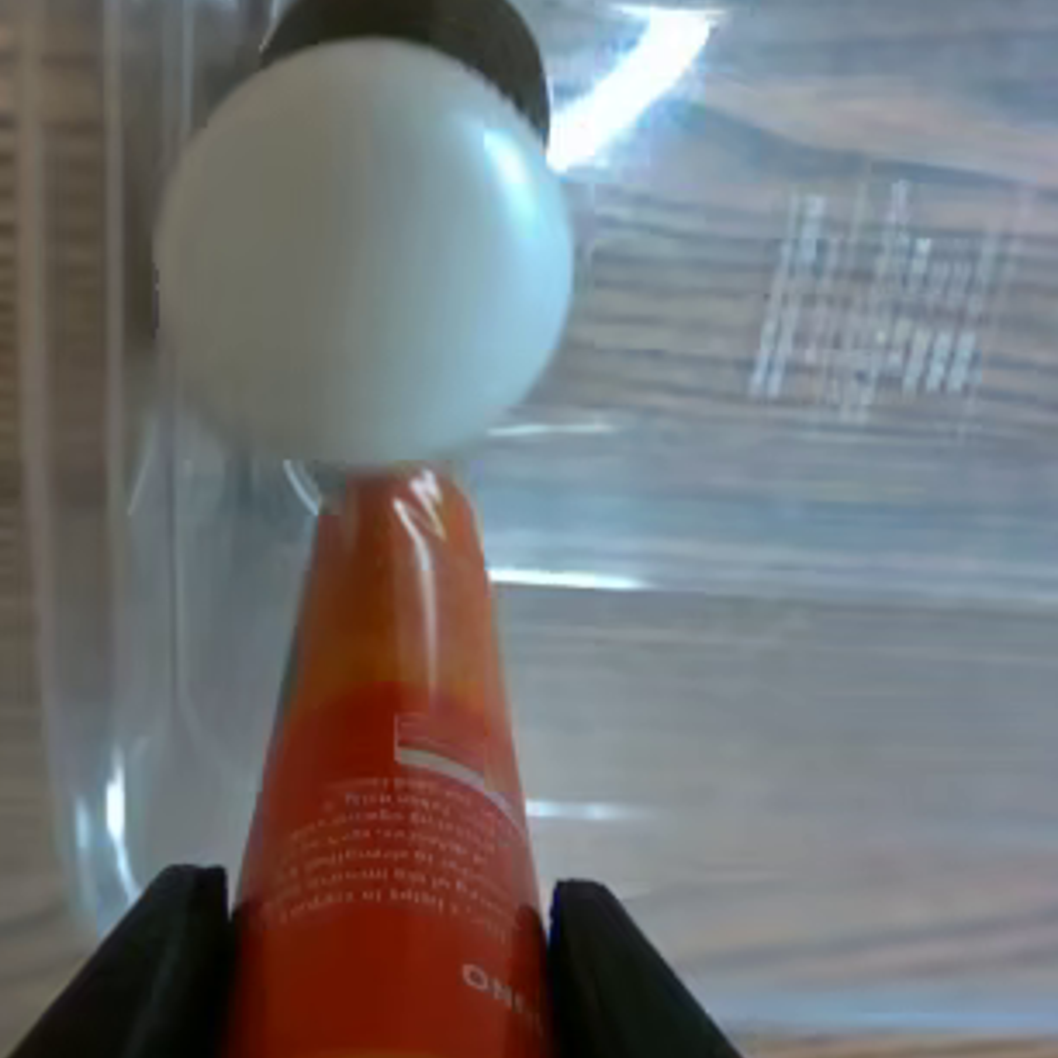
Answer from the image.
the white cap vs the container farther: The container
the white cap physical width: 2.8 cm
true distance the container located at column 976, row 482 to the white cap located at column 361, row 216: 17.9 cm
